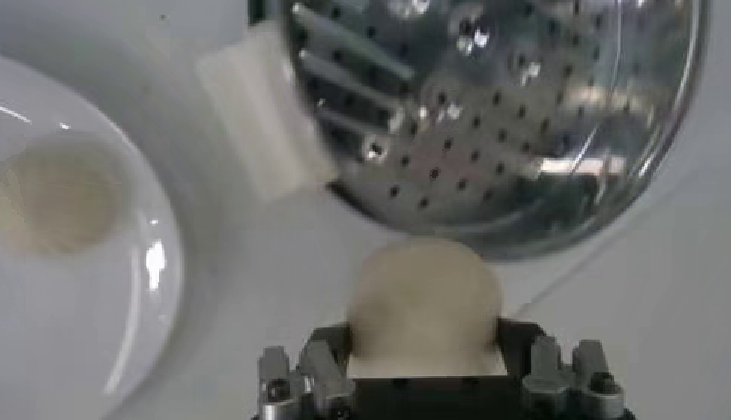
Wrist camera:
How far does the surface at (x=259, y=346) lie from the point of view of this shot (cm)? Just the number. 47.9
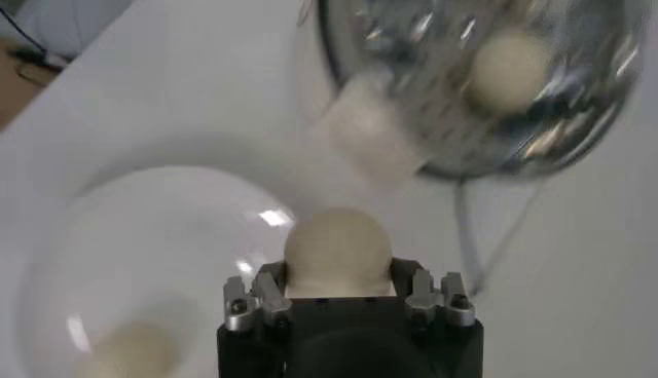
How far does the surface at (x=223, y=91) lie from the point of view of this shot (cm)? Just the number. 39.6
